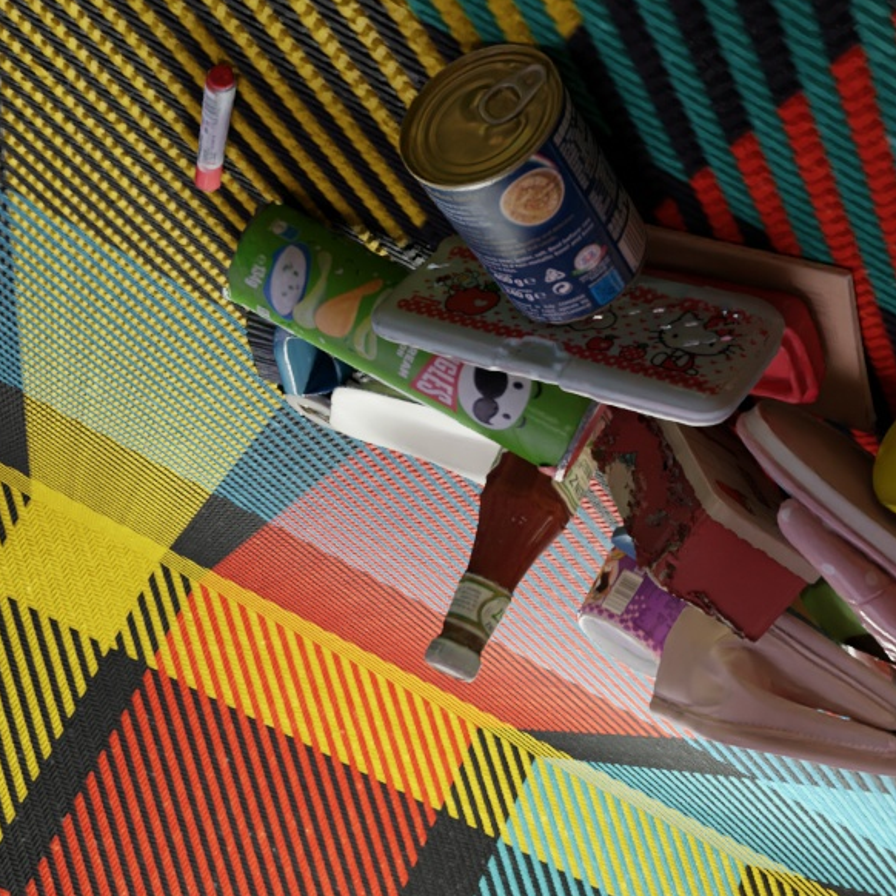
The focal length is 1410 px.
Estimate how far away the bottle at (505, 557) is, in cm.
87.9
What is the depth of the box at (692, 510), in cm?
80.1
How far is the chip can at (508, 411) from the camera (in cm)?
84.5
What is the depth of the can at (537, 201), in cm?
63.0
